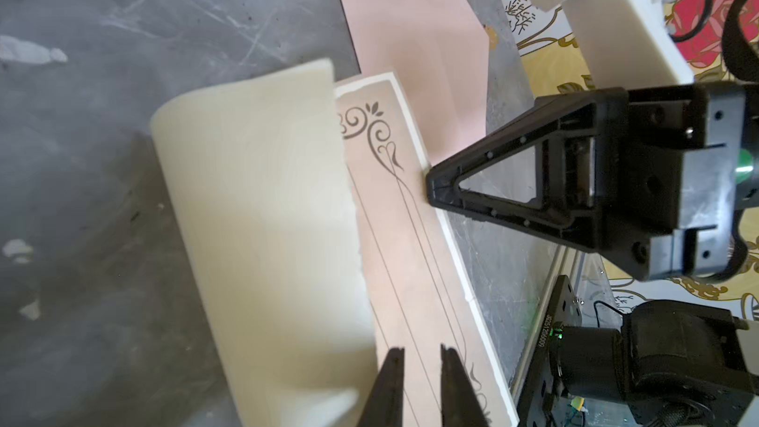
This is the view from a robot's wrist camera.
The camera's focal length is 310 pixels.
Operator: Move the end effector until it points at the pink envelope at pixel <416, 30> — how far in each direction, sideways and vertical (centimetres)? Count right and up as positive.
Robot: [-0.1, 8.0]
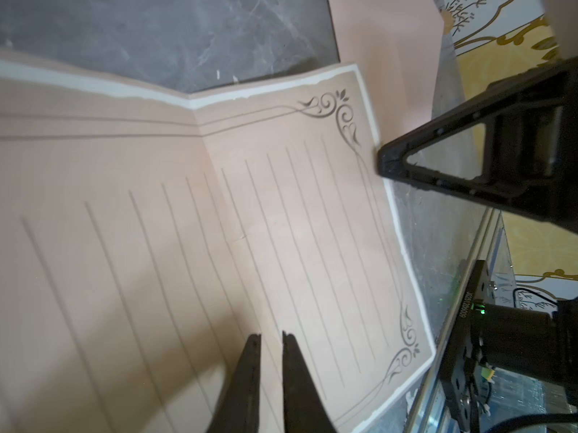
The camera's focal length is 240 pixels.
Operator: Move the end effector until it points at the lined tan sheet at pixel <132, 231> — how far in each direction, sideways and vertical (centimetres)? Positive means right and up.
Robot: [-4.6, 4.5]
